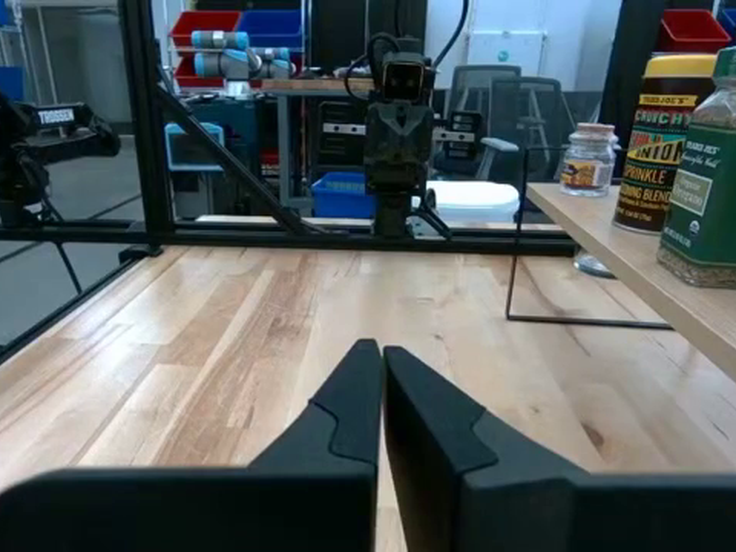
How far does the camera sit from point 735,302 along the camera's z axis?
0.236 metres

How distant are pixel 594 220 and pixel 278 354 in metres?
0.288

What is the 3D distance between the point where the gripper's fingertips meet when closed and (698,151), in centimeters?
22.2

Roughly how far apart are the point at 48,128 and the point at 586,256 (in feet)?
2.569

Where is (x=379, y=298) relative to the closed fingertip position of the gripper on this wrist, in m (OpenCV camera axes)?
(0.009, 0.007, 0.487)

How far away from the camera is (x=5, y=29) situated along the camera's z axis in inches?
161.79

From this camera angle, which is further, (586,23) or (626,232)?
(586,23)

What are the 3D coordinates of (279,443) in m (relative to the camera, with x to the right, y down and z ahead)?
(-0.011, 0.022, 0.063)

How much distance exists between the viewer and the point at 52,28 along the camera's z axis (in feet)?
14.460

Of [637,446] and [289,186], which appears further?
[289,186]

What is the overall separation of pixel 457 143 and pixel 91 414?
1.542 feet

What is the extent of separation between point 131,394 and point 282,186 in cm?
244.0

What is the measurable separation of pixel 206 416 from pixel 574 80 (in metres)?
5.123

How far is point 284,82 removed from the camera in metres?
2.530

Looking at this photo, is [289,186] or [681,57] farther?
[289,186]

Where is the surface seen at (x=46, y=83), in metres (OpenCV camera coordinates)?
(-3.083, -1.846, 4.541)

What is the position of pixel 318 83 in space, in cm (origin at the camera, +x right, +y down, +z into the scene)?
(-25.7, -97.3, 250.4)

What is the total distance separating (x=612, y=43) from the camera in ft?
13.980

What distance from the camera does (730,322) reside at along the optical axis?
21.5 centimetres

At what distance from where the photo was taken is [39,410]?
37.0cm

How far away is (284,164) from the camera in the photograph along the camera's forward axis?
2.723 metres

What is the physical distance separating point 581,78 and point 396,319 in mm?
4925

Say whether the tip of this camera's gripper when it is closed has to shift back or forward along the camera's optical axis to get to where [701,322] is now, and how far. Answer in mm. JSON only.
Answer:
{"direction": "forward", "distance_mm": 106}

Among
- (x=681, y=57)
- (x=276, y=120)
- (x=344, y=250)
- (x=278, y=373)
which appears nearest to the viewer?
(x=681, y=57)

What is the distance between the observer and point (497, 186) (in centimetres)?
198.4

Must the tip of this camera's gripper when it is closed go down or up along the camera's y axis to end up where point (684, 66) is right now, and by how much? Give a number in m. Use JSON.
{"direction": "up", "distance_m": 0.144}

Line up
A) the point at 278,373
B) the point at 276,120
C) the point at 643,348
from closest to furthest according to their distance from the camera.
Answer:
the point at 278,373 → the point at 643,348 → the point at 276,120
